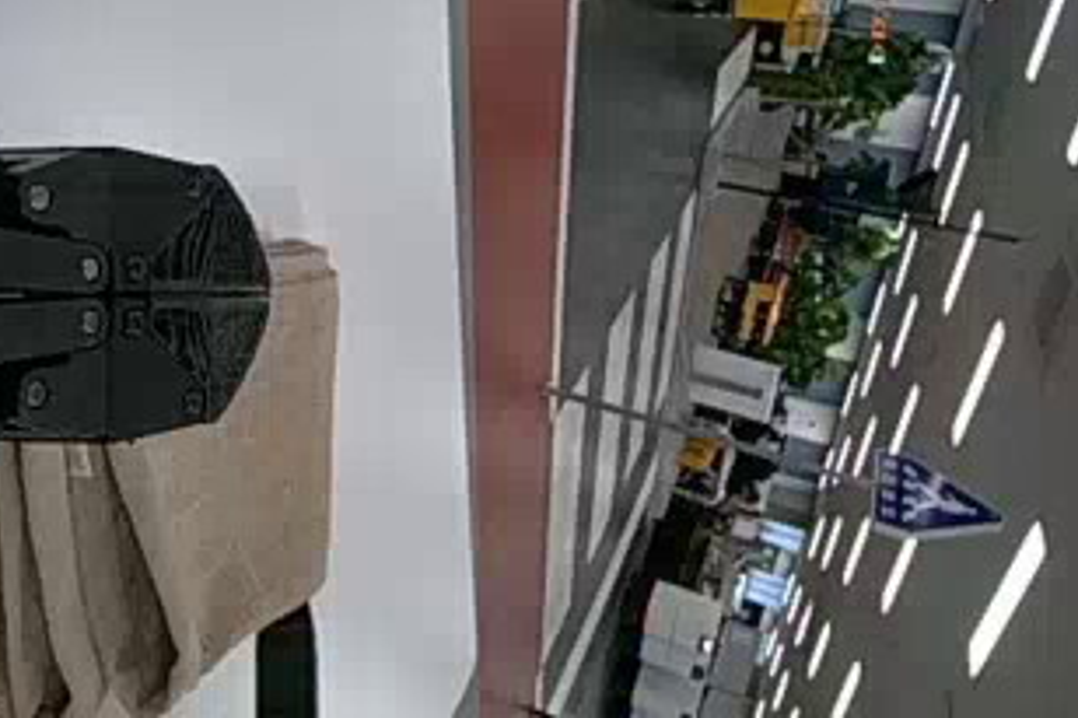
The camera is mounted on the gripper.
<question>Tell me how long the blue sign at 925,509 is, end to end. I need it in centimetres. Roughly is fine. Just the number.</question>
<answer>48</answer>
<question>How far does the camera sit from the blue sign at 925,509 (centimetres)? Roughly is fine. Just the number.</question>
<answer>310</answer>
